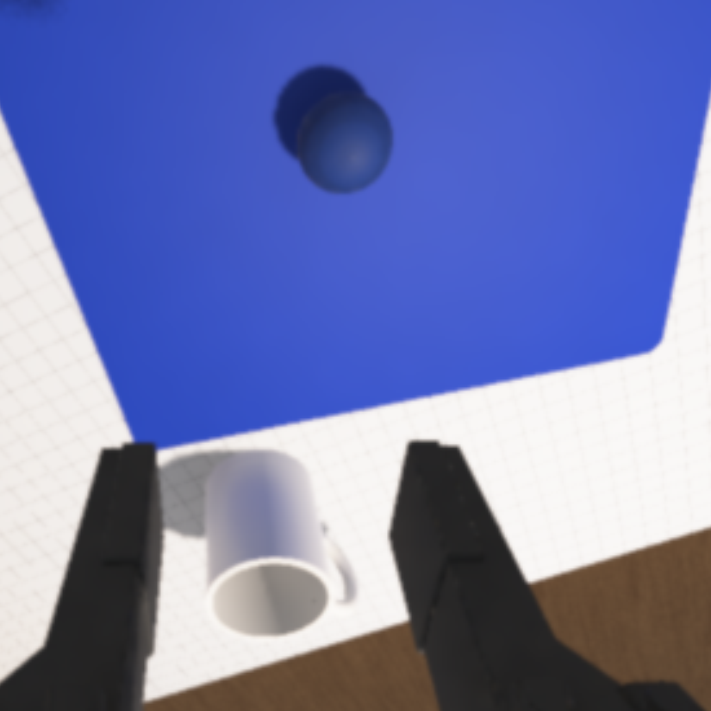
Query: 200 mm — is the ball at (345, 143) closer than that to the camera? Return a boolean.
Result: false
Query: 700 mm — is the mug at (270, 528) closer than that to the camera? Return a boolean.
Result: true
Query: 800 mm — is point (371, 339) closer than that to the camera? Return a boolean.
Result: true
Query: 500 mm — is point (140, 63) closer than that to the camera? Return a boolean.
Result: true
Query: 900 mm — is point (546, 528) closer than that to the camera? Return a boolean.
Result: true
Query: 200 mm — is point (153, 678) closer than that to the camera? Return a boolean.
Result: false
